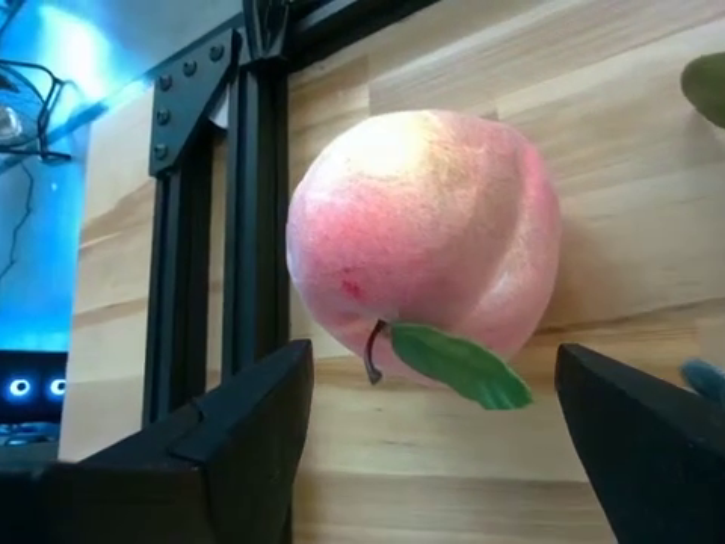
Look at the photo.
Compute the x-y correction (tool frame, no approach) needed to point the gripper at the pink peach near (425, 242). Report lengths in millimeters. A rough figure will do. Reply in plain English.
3 millimeters to the left and 25 millimeters up, then it's aligned.
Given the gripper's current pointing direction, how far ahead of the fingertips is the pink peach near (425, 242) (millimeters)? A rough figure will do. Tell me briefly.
Looks like 9 millimeters.
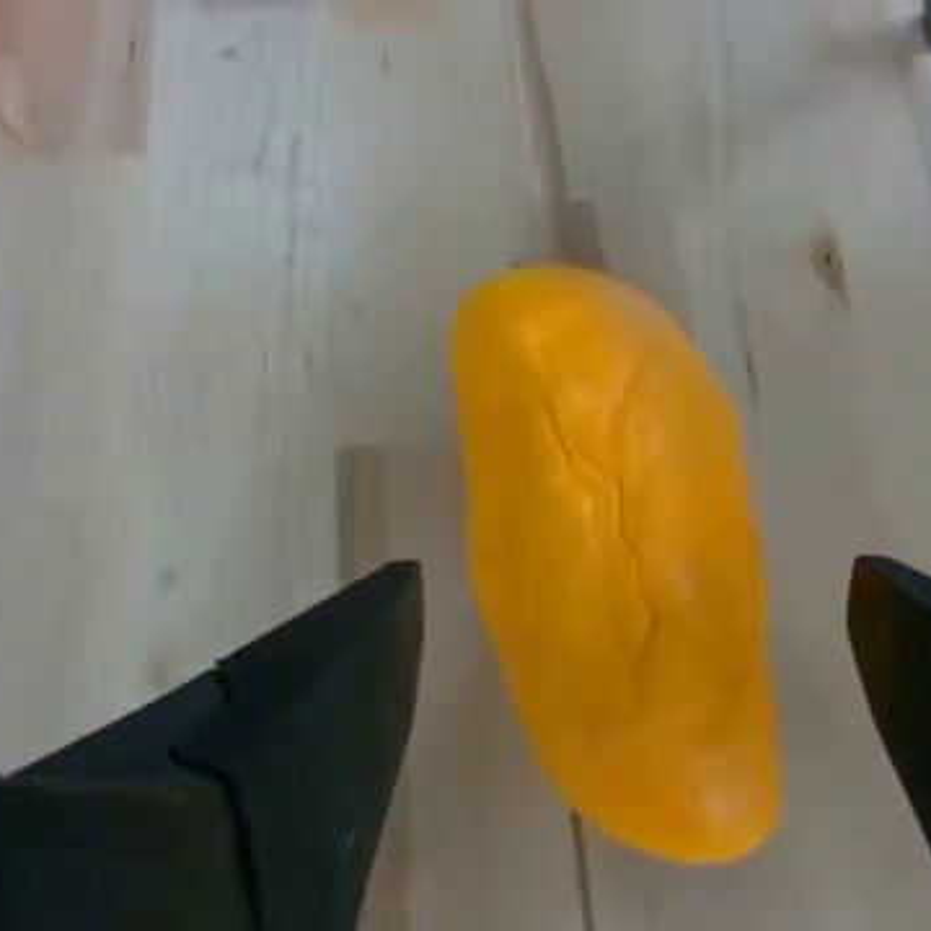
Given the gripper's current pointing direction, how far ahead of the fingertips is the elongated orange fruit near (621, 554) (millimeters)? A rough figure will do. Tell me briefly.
Looks like 28 millimeters.
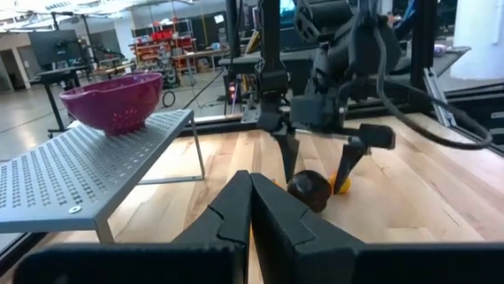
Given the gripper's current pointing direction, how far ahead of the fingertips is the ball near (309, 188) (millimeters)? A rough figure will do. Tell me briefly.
Looks like 222 millimeters.
